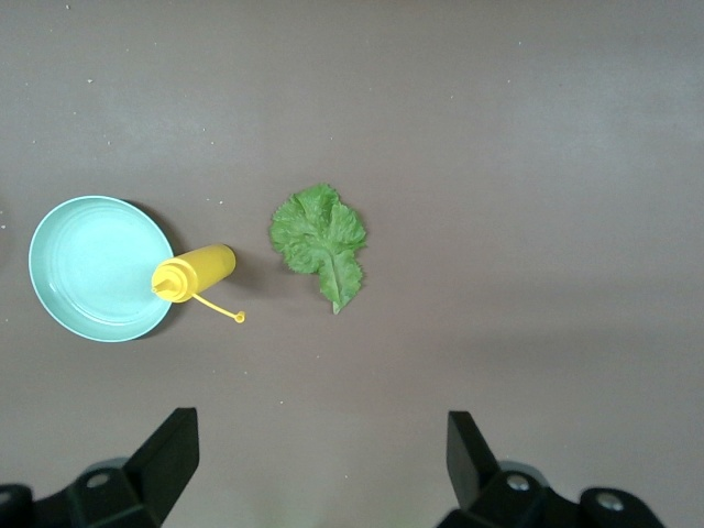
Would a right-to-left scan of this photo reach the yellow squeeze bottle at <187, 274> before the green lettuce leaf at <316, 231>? no
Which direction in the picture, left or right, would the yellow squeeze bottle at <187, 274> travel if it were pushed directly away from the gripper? left
